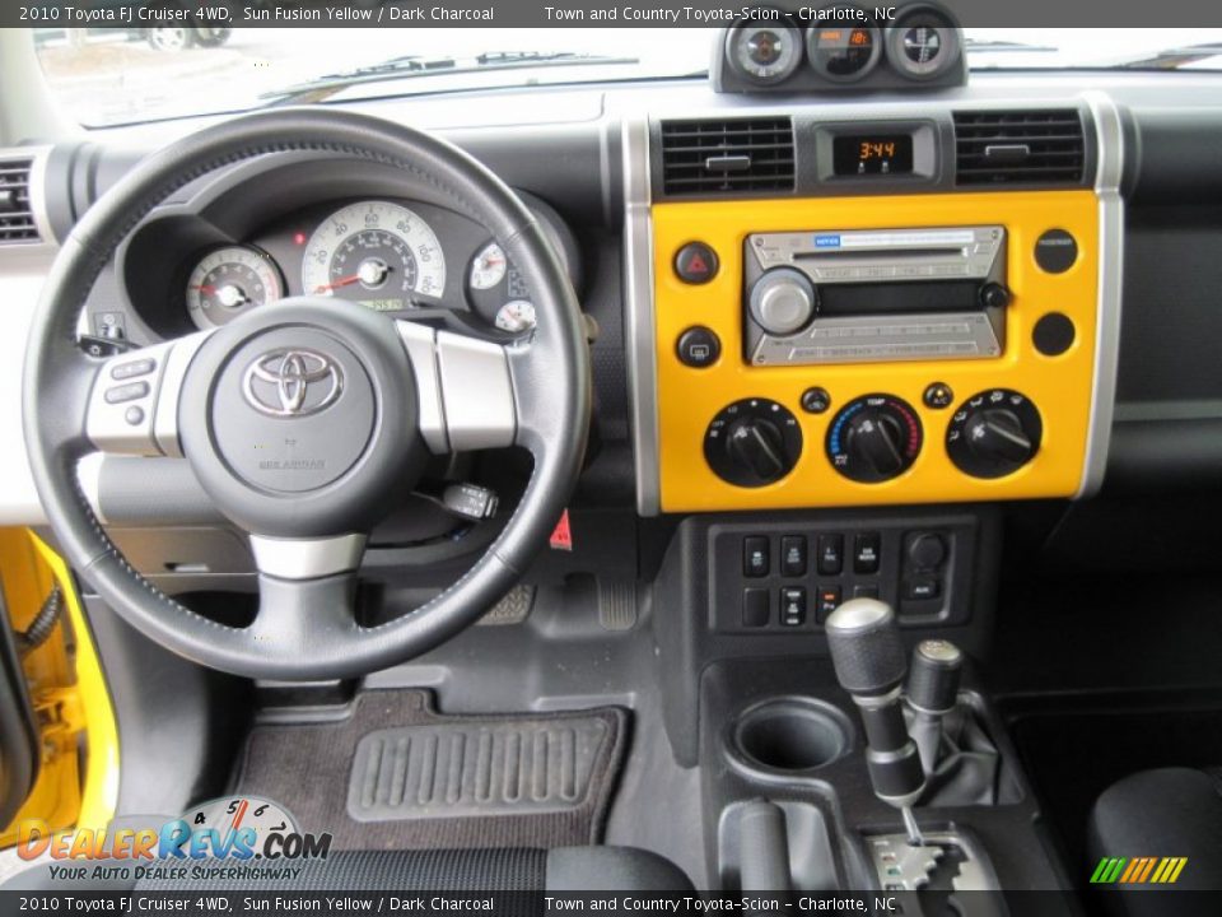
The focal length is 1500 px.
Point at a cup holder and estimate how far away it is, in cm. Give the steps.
Pixel: (791, 735)
Endpoints: (730, 738), (852, 732)
Span in the image = √((852 - 730)² + (738 - 732)²) = 122 px
True span ≈ 9.9 cm
Distance = focal length × true span / span in the image = 1500 × 9.9 / 122 = 121.7 cm
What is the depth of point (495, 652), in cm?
156.4
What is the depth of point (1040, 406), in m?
1.168
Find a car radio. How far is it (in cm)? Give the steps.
Pixel: (873, 294)
Endpoints: (744, 299), (1008, 289)
Span in the image = √((1008 - 744)² + (299 - 289)²) = 264 px
True span ≈ 20.1 cm
Distance = focal length × true span / span in the image = 1500 × 20.1 / 264 = 114.2 cm
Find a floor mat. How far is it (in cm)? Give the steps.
Pixel: (443, 774)
Endpoints: (241, 771), (615, 778)
Span in the image = √((615 - 241)² + (778 - 771)²) = 374 px
True span ≈ 36.9 cm
Distance = focal length × true span / span in the image = 1500 × 36.9 / 374 = 148.0 cm
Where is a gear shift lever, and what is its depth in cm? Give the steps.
Pixel: (877, 698)
Endpoints: (854, 599), (915, 843)
Span in the image = √((915 - 854)² + (843 - 599)²) = 252 px
True span ≈ 17.3 cm
Distance = focal length × true span / span in the image = 1500 × 17.3 / 252 = 103.0 cm
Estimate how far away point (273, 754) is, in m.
1.525
